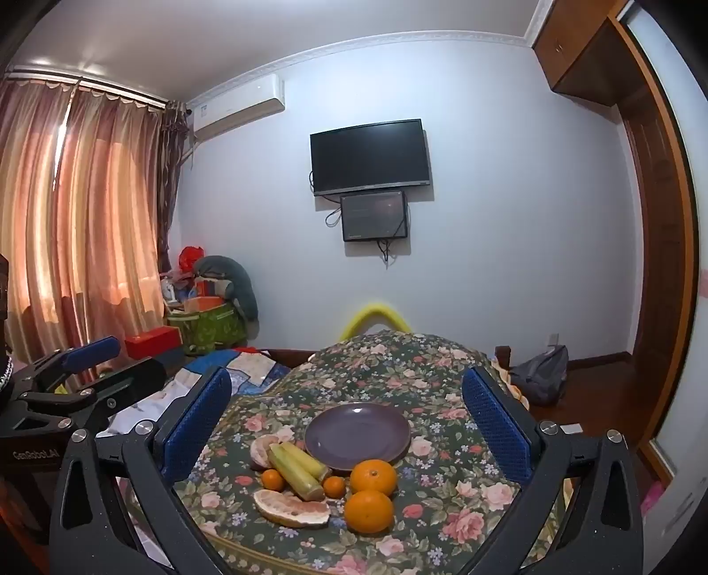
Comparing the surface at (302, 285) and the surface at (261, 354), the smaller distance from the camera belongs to the surface at (261, 354).
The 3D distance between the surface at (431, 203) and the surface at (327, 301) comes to 0.9 meters.
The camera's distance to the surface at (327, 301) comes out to 1.8 meters.
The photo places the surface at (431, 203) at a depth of 1.5 meters.
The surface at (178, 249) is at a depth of 2.1 meters.
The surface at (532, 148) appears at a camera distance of 1.3 meters.
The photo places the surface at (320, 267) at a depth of 1.8 meters.
